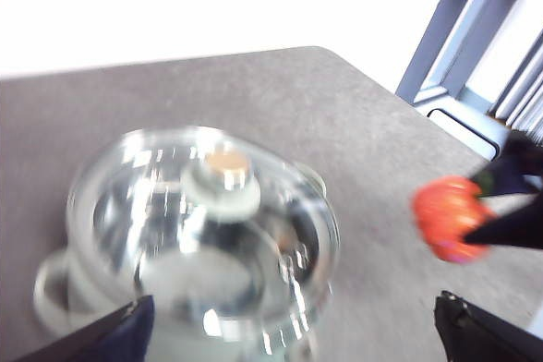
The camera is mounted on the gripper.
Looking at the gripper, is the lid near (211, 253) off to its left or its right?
From what I can see, left.
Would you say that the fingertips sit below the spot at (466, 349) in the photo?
No.
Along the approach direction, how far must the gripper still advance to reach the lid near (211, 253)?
About 35.4cm, forward only.
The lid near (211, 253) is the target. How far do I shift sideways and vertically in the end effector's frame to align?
The gripper should go 10.5cm left and 14.5cm down.
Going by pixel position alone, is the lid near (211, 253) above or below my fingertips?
In the 2D image, the lid near (211, 253) is above the fingertips.
